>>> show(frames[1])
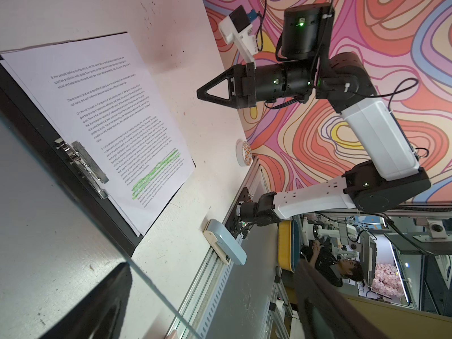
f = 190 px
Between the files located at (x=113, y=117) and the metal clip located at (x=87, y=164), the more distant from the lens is the files.
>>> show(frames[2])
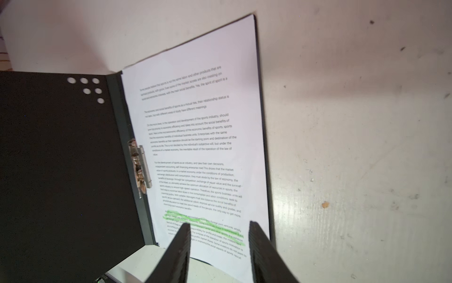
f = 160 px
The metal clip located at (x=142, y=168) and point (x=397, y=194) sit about 32.6 centimeters from each other.
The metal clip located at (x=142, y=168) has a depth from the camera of 28.5 centimeters.
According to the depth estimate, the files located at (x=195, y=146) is 22.0 centimeters from the camera.
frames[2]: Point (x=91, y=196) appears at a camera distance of 25.4 centimeters.
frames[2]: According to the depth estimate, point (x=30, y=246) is 20.0 centimeters from the camera.
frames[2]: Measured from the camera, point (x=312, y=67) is 14.3 centimeters away.
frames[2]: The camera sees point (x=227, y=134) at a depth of 19.4 centimeters.
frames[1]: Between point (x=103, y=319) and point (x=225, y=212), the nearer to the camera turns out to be point (x=103, y=319).
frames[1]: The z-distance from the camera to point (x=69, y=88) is 25.7 centimeters.
